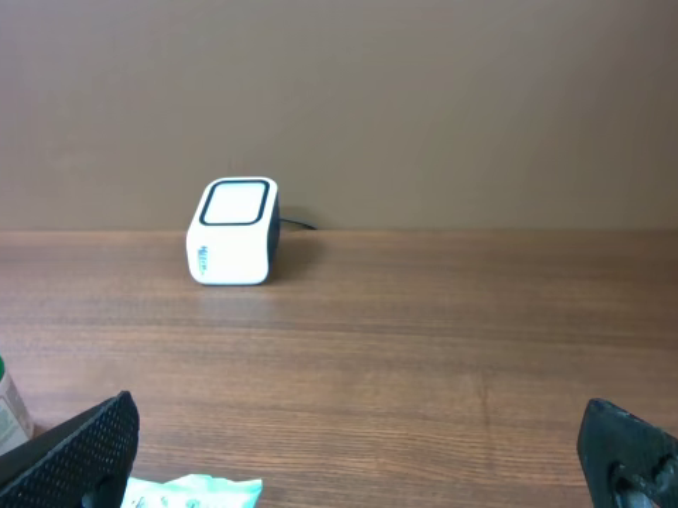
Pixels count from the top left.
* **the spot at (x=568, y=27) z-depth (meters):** 0.50
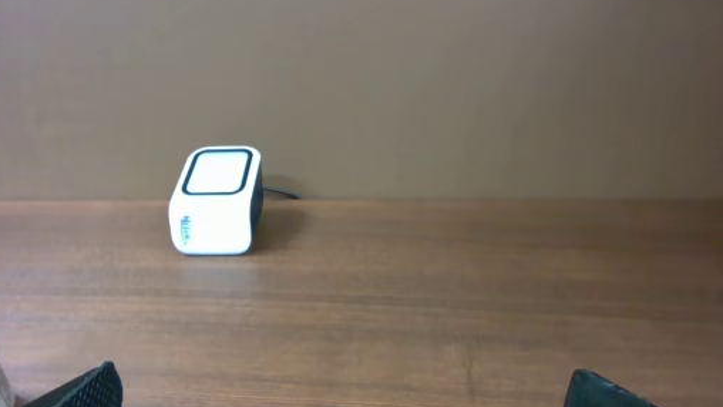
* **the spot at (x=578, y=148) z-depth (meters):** 0.60
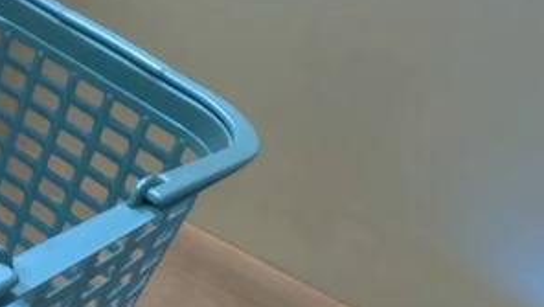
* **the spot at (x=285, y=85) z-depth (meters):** 0.74
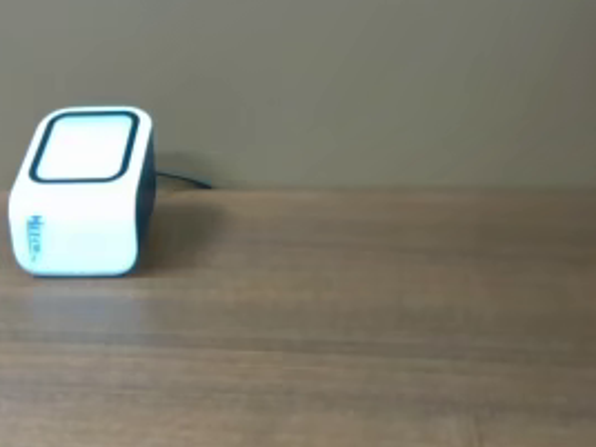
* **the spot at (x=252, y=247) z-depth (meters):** 0.55
